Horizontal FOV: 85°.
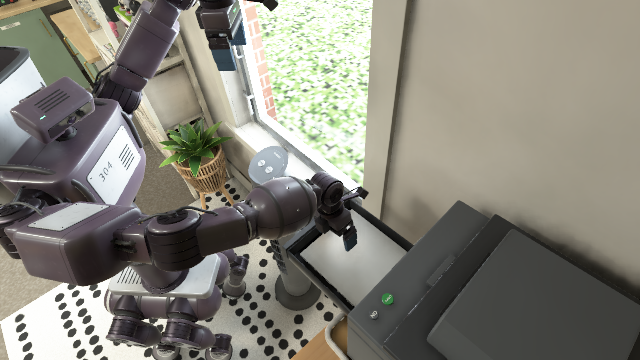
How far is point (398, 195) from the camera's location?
3.492 feet

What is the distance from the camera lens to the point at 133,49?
0.940m

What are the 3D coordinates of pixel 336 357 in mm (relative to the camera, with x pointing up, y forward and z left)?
(-513, 1012, -48)

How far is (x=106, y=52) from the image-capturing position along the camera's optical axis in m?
1.896

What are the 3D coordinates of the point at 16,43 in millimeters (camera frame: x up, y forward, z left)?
(1084, 2779, 2411)

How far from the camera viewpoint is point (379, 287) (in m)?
0.664

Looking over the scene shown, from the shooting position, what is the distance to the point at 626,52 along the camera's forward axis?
463 millimetres

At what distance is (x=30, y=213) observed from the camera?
0.719 m

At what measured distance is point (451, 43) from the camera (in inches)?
25.68

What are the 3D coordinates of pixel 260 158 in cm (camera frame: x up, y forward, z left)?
(7.6, 124.2, 21.1)

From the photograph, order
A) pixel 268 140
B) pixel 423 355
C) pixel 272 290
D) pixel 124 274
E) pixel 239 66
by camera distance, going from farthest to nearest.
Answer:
pixel 272 290 → pixel 268 140 → pixel 239 66 → pixel 124 274 → pixel 423 355

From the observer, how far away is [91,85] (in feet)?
11.488

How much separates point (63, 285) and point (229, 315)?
1051 mm

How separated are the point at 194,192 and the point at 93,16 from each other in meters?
1.547

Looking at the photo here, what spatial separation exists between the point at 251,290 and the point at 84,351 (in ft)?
2.934

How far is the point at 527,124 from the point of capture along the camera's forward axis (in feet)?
2.045

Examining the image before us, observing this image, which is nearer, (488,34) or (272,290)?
(488,34)

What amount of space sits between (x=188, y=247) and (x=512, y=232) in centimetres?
59.0

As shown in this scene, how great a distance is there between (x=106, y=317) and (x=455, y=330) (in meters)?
2.038

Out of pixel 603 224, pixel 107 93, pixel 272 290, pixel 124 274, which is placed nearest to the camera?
pixel 603 224

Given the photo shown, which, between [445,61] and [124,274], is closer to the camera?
[445,61]

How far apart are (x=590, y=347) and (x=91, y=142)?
1067 millimetres
